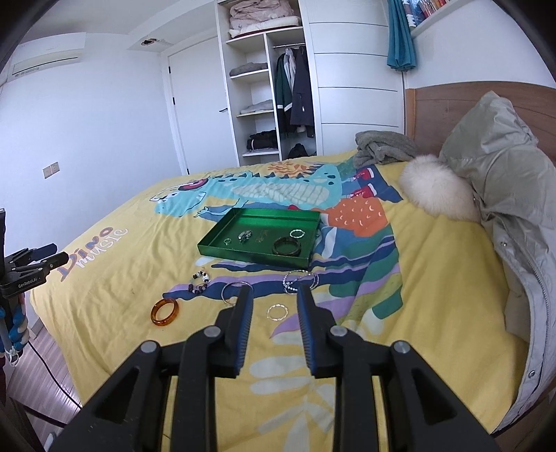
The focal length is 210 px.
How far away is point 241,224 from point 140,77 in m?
2.558

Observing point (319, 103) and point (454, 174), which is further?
point (319, 103)

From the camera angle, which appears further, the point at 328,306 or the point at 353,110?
the point at 353,110

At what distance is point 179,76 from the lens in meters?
1.937

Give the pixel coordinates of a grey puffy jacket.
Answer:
(503, 194)

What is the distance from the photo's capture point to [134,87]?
1.611m

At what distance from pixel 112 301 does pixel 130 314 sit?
0.089m

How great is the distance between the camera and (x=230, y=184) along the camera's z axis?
3.394 ft

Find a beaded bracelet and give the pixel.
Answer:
[199, 280]

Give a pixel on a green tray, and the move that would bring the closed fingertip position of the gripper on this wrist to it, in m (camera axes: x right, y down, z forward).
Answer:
(250, 255), offset (-0.060, 0.016, 0.381)

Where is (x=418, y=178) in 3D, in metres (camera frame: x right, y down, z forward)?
(0.364, -0.140, 0.439)

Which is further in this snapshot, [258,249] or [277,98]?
[277,98]

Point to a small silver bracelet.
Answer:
[277,311]

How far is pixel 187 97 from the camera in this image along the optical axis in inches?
82.30

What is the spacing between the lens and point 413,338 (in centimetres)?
21.1

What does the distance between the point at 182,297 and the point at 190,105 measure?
101.66 inches

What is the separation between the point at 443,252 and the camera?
0.922 feet

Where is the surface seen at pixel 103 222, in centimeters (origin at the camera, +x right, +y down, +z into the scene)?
(-98.6, -6.5, 93.0)

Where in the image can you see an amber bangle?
(165,312)

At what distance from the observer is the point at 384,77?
1133mm

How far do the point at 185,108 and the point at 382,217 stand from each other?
269.1 cm

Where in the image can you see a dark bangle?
(286,246)

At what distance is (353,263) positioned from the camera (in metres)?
0.453
